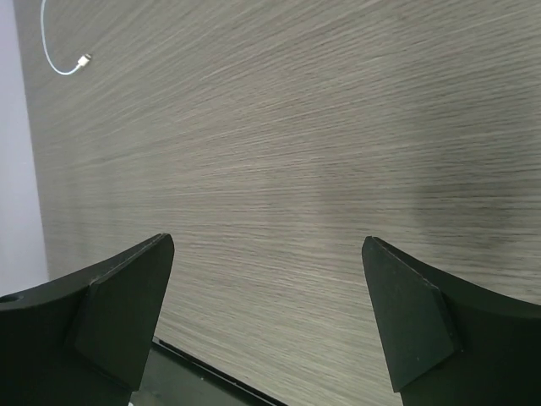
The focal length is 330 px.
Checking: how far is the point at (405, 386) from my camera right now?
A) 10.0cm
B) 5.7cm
A

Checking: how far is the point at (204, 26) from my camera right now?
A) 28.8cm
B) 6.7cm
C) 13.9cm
A

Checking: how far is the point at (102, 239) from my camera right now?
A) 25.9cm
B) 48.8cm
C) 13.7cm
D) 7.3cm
B

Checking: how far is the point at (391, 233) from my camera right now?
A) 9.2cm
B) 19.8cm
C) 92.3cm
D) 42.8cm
B

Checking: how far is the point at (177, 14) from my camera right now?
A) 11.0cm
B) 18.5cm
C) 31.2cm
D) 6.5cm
C

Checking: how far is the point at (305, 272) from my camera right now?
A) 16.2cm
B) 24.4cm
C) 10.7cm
B

